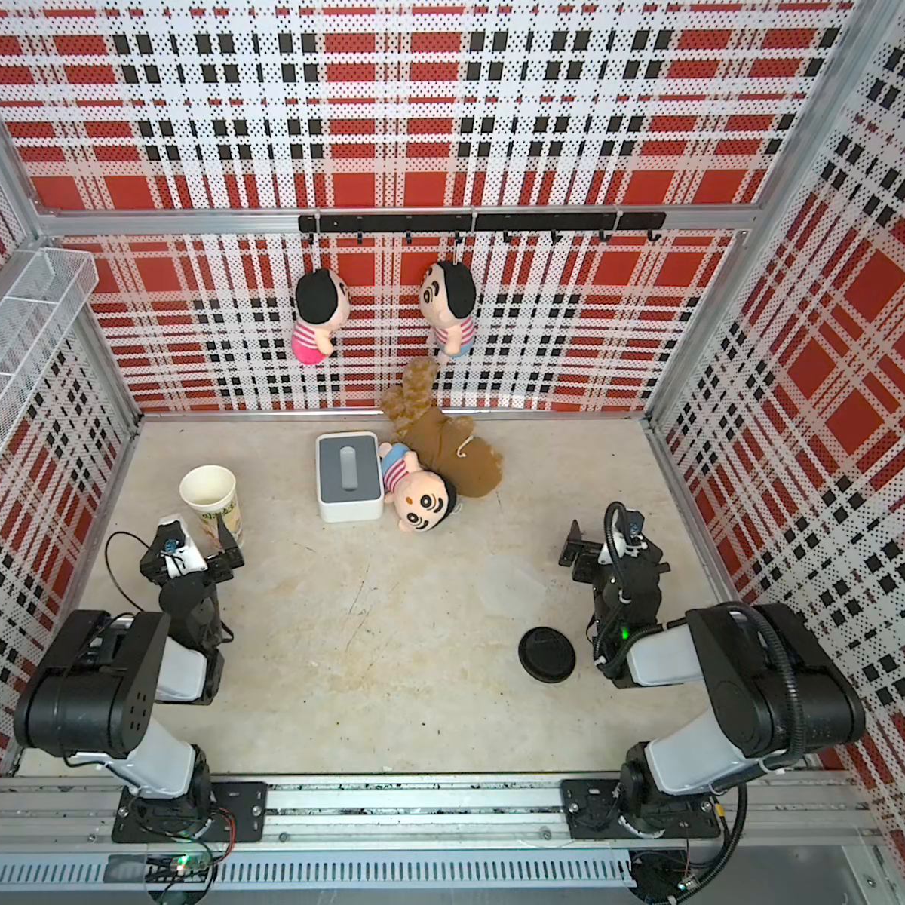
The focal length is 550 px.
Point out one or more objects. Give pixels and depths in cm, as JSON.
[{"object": "brown plush teddy bear", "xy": [442, 441], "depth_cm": 103.5}, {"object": "aluminium base rail", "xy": [53, 842], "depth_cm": 73.4}, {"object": "pink hanging plush doll", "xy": [320, 300], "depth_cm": 95.9}, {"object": "blue striped hanging plush doll", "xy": [447, 292], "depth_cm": 93.4}]
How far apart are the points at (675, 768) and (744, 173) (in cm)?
88.2
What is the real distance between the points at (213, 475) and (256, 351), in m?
0.353
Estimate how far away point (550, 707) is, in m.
0.849
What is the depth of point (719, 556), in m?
1.068
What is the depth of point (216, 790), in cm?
76.4
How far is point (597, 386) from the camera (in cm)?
123.5
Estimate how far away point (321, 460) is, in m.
1.078
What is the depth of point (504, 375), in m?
1.232
